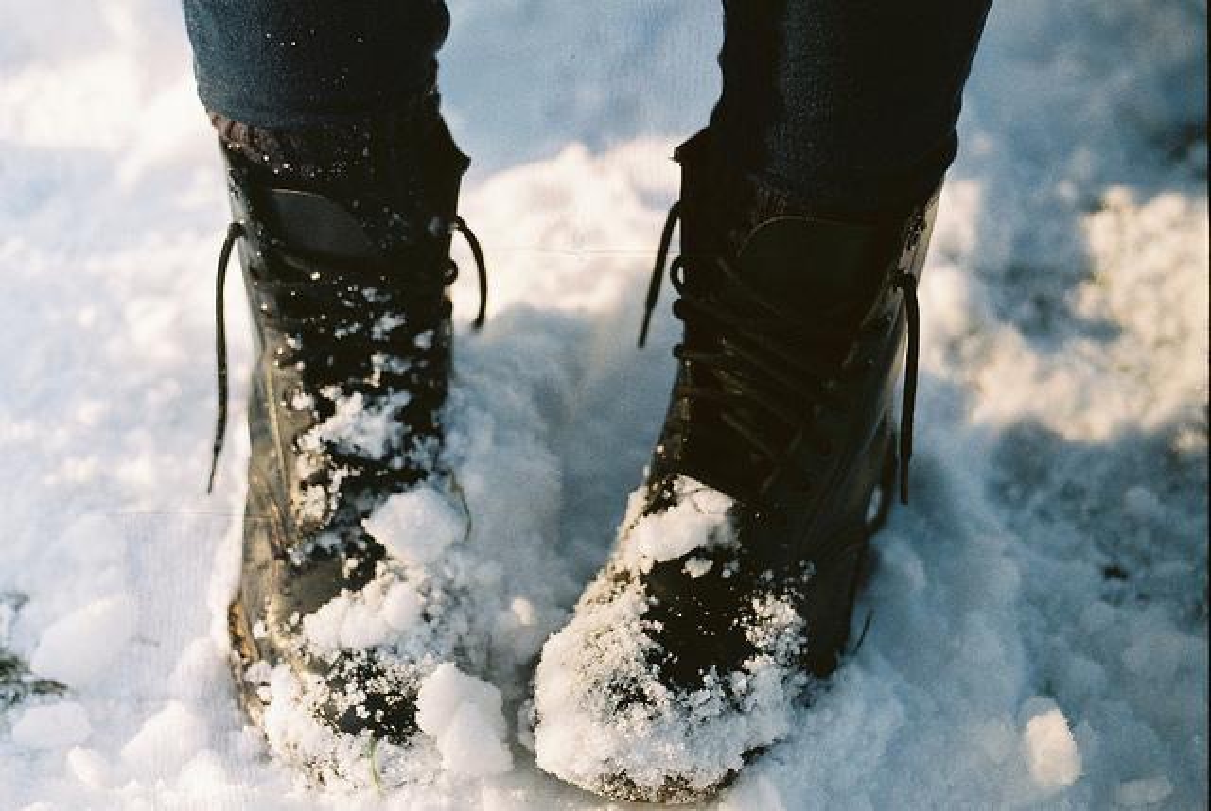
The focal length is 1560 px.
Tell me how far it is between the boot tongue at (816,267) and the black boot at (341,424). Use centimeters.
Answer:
21.0
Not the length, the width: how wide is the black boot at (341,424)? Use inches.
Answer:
3.6
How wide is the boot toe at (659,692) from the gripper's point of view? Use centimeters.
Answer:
9.5
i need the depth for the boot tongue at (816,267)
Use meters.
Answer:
0.610
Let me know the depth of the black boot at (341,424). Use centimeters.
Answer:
66.1
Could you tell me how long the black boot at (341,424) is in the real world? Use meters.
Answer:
0.273
